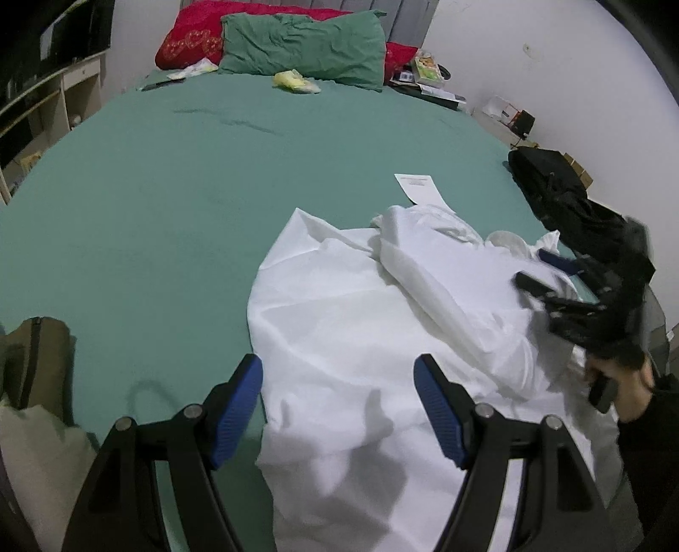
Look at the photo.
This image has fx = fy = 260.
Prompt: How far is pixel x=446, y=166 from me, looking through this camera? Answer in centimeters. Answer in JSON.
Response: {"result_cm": 43.8}

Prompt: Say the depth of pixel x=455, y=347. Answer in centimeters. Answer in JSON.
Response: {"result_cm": 19.3}

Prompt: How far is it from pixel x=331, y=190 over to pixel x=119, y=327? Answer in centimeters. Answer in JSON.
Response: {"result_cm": 26.4}

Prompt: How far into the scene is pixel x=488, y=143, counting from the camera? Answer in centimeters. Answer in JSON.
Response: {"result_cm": 72.3}

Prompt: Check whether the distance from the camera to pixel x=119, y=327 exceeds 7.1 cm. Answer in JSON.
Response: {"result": true}

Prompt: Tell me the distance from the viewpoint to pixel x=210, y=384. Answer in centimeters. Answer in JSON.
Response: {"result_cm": 15.1}

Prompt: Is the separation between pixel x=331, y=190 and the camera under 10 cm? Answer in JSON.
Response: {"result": false}

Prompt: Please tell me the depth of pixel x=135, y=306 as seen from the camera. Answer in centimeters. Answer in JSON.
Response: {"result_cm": 16.4}

